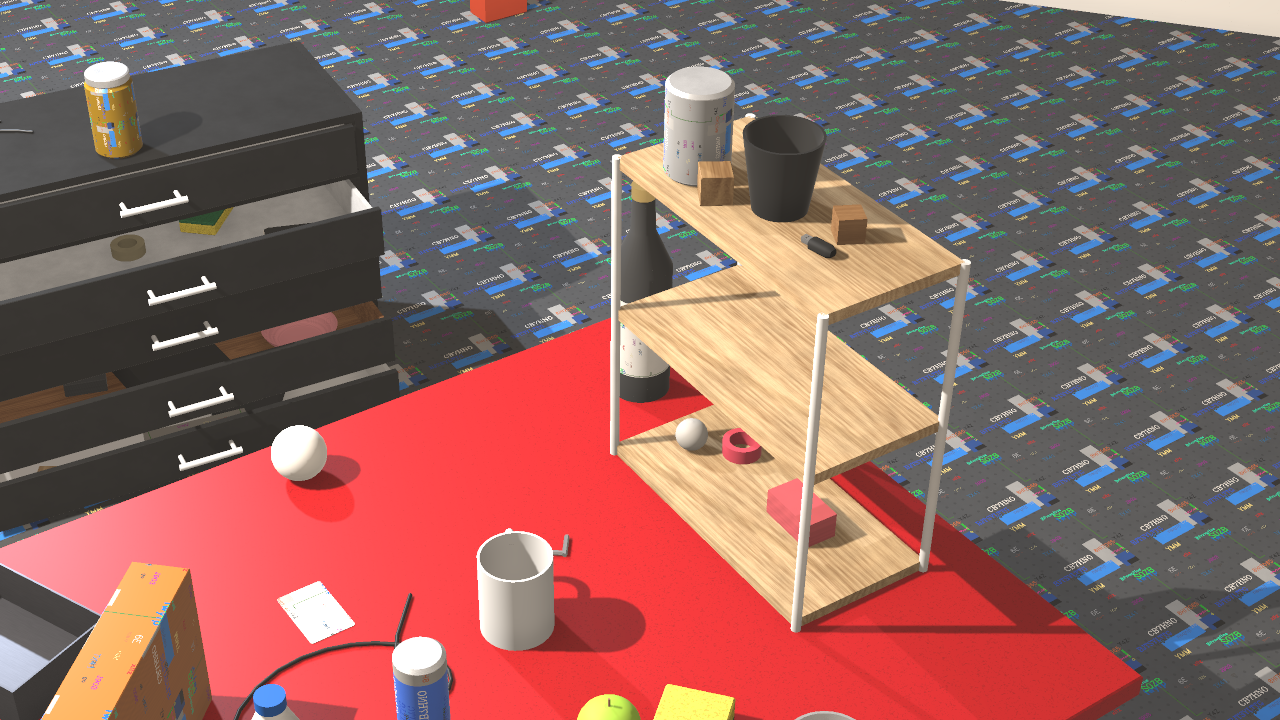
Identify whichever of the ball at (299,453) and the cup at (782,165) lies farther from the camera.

ball

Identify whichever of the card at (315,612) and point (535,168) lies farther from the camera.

point (535,168)

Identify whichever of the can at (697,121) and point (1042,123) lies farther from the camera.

point (1042,123)

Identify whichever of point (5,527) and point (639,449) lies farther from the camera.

point (5,527)

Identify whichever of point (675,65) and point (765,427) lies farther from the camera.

point (675,65)

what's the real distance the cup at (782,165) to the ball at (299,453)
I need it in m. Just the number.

0.70

